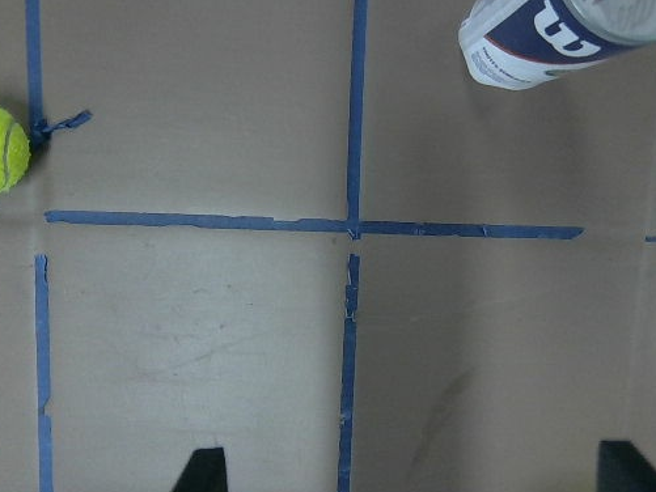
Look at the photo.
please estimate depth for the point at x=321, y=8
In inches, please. 18in
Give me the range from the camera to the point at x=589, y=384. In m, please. 0.50m
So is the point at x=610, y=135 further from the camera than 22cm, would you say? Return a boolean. true
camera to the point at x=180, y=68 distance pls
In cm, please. 46cm
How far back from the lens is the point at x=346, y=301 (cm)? 49cm
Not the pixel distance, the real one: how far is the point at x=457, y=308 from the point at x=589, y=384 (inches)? 5in
